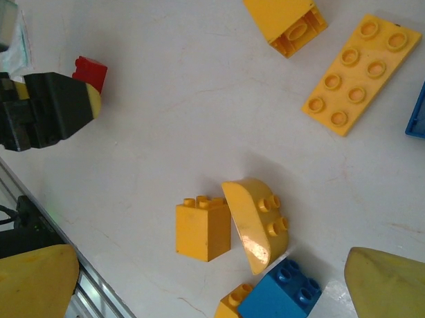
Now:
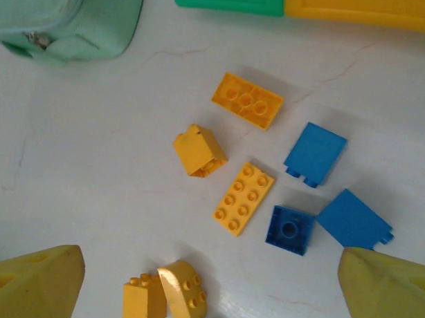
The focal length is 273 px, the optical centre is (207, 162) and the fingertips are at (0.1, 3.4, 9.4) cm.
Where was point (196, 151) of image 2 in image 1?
[281, 1]
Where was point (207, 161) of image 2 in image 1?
[299, 16]
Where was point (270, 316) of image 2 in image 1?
[394, 252]
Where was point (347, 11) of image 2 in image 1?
out of view
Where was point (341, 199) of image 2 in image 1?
out of view
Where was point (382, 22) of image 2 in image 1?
out of view
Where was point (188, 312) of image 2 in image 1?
[267, 240]
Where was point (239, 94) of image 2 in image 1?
out of view
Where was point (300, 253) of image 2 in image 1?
out of view
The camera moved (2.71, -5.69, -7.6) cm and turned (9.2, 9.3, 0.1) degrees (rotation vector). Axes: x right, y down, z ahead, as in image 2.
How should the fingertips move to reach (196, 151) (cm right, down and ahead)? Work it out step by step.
In image 1: (281, 1)
Lens distortion: small
Without the rotation = (281, 1) rotated by (-9.2, -9.3, -0.1) degrees = (231, 59)
Parallax in y = 59 - 151 = -92 px
Pixels from centre = 59 - 162 = -103 px
Depth = (focal length * move down - pixels from centre * move ahead) / parallax = (273 * (-5.69) - (-103) * (-7.6)) / (-92) = (-1553.37 - 782.8) / (-92) = -2336.17 / (-92) = 25.4 cm
Right of the camera = (x - centre x) * depth / focal length = (196 - 207) * 25.4 / 273 = -1.0 cm
Down from the camera = (y - centre y) * depth / focal length = (151 - 162) * 25.4 / 273 = -1.0 cm
Offset = (right, down, depth) - fingertips = (-1.0, -1.0, 25.4) - (0.1, 3.4, 9.4) = (-1.1, -4.4, 16.0) cm
Between the fingers? no
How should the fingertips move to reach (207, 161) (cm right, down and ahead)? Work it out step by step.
In image 1: (299, 16)
Lens distortion: small
Without the rotation = (299, 16) rotated by (-9.2, -9.3, -0.1) degrees = (247, 73)
Parallax in y = 73 - 161 = -88 px
Pixels from centre = 73 - 162 = -89 px
Depth = (focal length * move down - pixels from centre * move ahead) / parallax = (273 * (-5.69) - (-89) * (-7.6)) / (-88) = (-1553.37 - 676.4) / (-88) = -2229.77 / (-88) = 25.3 cm
Right of the camera = (x - centre x) * depth / focal length = (207 - 207) * 25.3 / 273 = 0.0 cm
Down from the camera = (y - centre y) * depth / focal length = (161 - 162) * 25.3 / 273 = -0.1 cm
Offset = (right, down, depth) - fingertips = (0.0, -0.1, 25.3) - (0.1, 3.4, 9.4) = (-0.1, -3.5, 15.9) cm
Between the fingers? no
